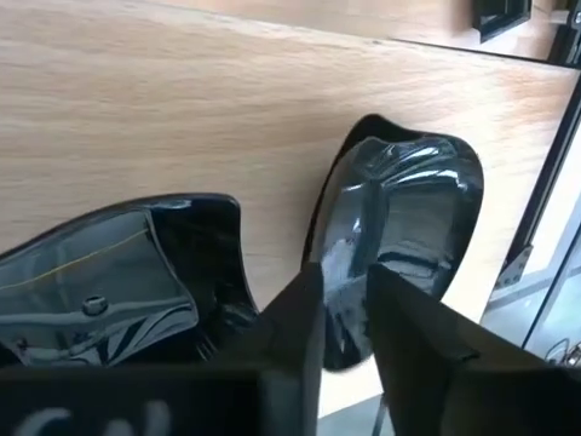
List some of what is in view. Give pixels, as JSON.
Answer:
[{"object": "leaf-shaped plate", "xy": [400, 230]}]

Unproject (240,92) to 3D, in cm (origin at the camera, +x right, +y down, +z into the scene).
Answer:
(-1.6, -3.9, 12.3)

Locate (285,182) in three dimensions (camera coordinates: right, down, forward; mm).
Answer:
(-2, -13, 146)

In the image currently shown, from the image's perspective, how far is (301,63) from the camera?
0.419 ft

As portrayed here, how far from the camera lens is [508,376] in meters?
0.04

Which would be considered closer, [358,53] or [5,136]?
[5,136]

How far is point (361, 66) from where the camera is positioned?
0.453 feet

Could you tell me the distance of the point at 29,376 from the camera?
0.113ft

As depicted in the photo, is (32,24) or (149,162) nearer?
(32,24)

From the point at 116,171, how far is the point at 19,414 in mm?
91

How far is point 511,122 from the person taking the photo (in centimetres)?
18.9

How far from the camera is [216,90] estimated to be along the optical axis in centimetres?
11.9

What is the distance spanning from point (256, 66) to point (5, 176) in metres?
0.07

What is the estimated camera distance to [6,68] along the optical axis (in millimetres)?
94

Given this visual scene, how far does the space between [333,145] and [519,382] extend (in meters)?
0.12

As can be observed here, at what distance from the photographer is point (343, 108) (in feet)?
0.47

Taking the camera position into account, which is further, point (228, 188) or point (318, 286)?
point (228, 188)

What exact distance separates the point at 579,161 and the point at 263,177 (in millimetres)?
554
